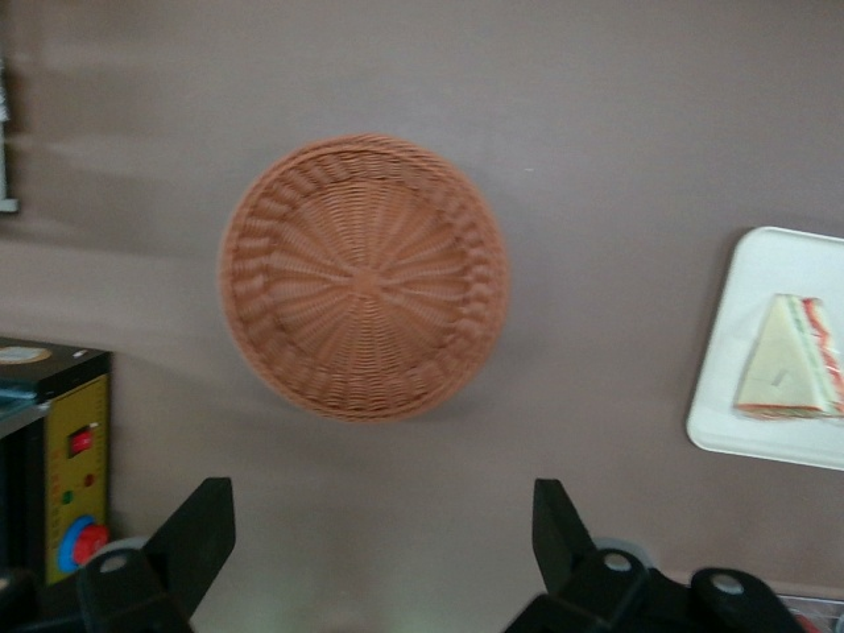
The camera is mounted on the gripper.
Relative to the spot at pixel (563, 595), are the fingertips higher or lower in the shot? higher
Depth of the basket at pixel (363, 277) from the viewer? 56.1 cm
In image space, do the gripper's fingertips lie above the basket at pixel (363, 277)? no
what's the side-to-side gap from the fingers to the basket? left by 5.4 cm
